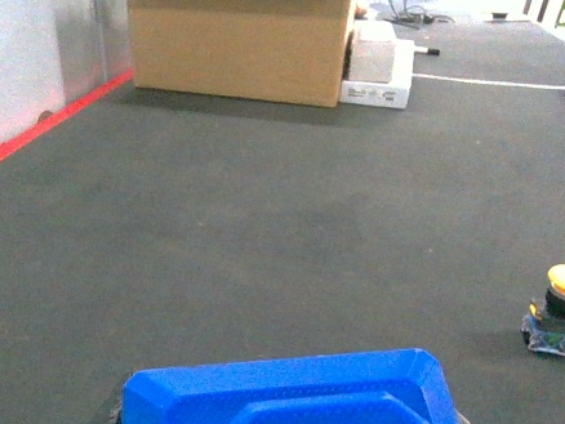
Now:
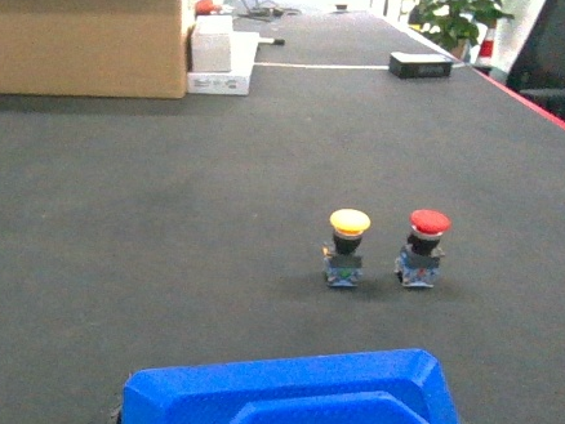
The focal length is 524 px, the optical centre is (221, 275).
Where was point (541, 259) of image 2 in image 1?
out of view
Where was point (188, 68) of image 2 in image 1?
[344, 76]
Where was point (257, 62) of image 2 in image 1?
[414, 73]
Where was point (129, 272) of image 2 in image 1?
[295, 300]
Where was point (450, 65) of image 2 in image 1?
out of view
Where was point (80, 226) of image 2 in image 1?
[238, 239]
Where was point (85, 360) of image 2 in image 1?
hidden
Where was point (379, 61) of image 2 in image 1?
[554, 80]
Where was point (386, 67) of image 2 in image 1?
[563, 88]
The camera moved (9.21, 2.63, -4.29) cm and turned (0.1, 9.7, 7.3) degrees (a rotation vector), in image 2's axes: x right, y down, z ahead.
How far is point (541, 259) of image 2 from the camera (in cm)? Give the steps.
Same point in image 1: out of view, so can't triangulate
Estimated depth ≈ 62.2 cm
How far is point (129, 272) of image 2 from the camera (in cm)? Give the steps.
Same point in image 1: (295, 300)
Lens distortion: small
Corrected for the turn = (295, 300) rotated by (-0.1, -9.7, -7.3) degrees = (209, 297)
Parallax in x = 209 - 129 = 80 px
Pixels from centre = 209 - 221 = -12 px
Depth = (focal length * move right - pixels from centre * move ahead) / parallax = (524 * 9.21 - (-12) * (-4.29)) / 80 = (4826.04 - 51.48) / 80 = 4774.56 / 80 = 59.7 cm
